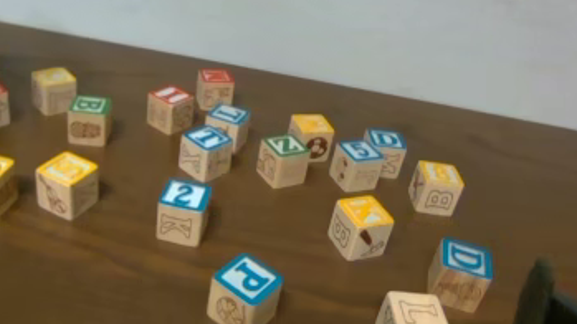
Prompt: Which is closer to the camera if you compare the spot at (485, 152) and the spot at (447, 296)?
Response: the spot at (447, 296)

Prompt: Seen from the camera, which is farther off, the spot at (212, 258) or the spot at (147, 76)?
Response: the spot at (147, 76)

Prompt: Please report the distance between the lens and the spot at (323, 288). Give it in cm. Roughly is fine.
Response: 35 centimetres

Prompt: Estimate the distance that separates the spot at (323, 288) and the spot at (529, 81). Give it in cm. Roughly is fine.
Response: 40 centimetres

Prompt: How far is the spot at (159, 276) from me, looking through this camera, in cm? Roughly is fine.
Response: 33 centimetres

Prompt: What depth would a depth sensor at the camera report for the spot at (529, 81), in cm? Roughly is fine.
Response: 62 centimetres

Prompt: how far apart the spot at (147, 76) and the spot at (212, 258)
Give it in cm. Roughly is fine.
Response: 28 centimetres

